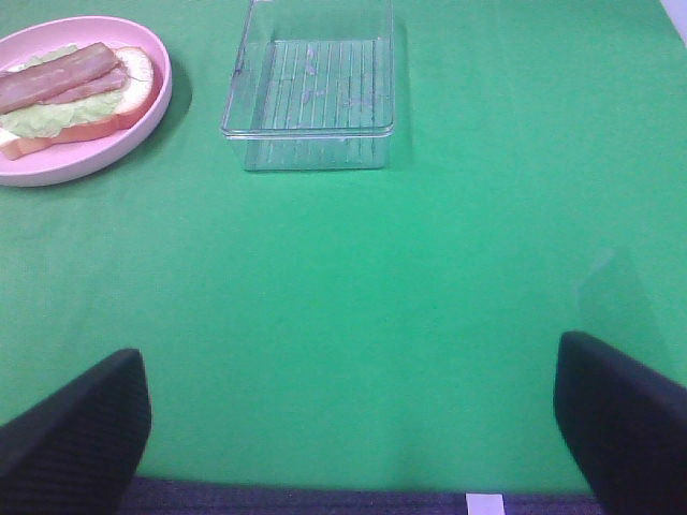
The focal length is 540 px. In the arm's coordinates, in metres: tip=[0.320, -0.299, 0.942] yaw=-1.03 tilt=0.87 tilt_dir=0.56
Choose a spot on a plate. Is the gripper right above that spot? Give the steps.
Plate: at (66, 161)
Spot straight below the gripper: (340, 473)
Offset right in the picture ≈ -0.230 m
Offset up in the picture ≈ 0.247 m
Picture right, in the arm's axes = (cos(yaw), sin(yaw)) = (cos(-1.03), sin(-1.03)) = (0.515, -0.857)
Picture up, in the arm's axes = (-sin(yaw), cos(yaw)) = (0.857, 0.515)
Move = offset right * picture right + offset up * picture up = -0.230 * (0.515, -0.857) + 0.247 * (0.857, 0.515) = (0.093, 0.324) m
New position = tip + move = (0.320, -0.299) + (0.093, 0.324) = (0.413, 0.025) m
Distance to move = sqrt(0.093^2 + 0.324^2) = 0.337 m
Lined up (within 0.02 m)? 0.337 >= 0.02, so no
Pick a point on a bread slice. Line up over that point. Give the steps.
Bread slice: at (140, 93)
Spot straight below the gripper: (340, 473)
Offset right in the picture ≈ -0.173 m
Offset up in the picture ≈ 0.308 m
Picture right, in the arm's axes = (cos(yaw), sin(yaw)) = (cos(-1.03), sin(-1.03)) = (0.515, -0.857)
Picture up, in the arm's axes = (-sin(yaw), cos(yaw)) = (0.857, 0.515)
Move = offset right * picture right + offset up * picture up = -0.173 * (0.515, -0.857) + 0.308 * (0.857, 0.515) = (0.175, 0.307) m
New position = tip + move = (0.320, -0.299) + (0.175, 0.307) = (0.495, 0.008) m
Distance to move = sqrt(0.175^2 + 0.307^2) = 0.353 m
Already lined up (within 0.02 m)? 0.353 >= 0.02, so no
